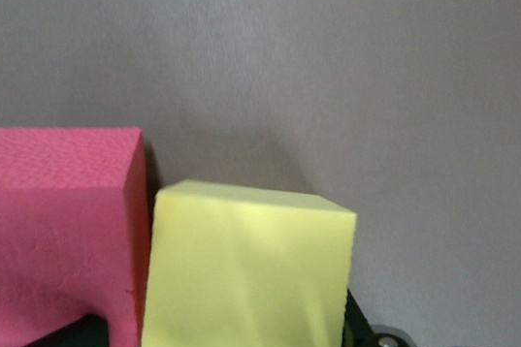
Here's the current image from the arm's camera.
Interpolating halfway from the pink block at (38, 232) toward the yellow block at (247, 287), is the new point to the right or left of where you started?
right
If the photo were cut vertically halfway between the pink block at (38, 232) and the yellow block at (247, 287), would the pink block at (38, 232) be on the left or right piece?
left
